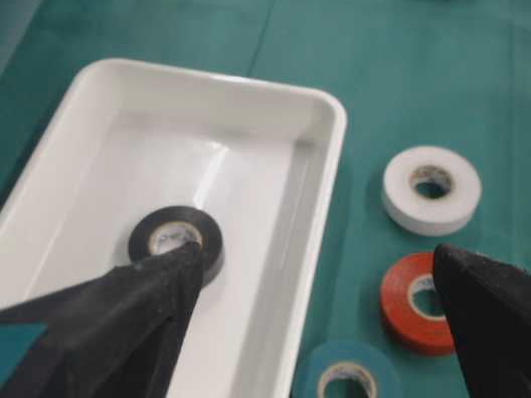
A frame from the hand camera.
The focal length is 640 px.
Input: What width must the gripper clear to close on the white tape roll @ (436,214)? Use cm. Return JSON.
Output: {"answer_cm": 7.4}
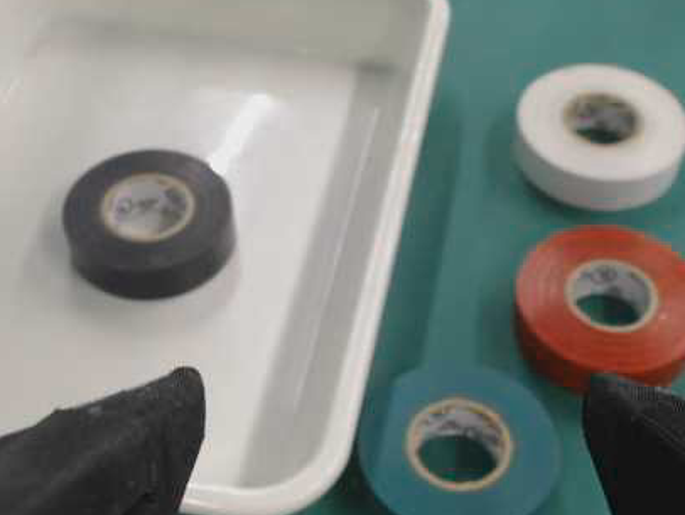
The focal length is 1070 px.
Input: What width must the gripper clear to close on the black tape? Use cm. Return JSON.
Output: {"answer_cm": 6.4}
